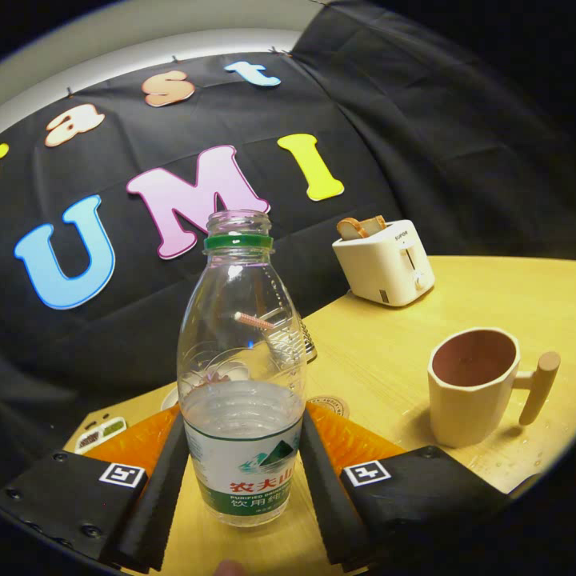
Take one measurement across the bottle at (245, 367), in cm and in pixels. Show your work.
True size ≈ 5.6 cm
Edge pixels: (176, 364), (304, 371)
Size in the image = √((304 − 176)² + (371 − 364)²) = 128 px
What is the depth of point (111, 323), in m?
0.625
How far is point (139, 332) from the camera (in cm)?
64.5
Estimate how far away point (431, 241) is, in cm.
83.8
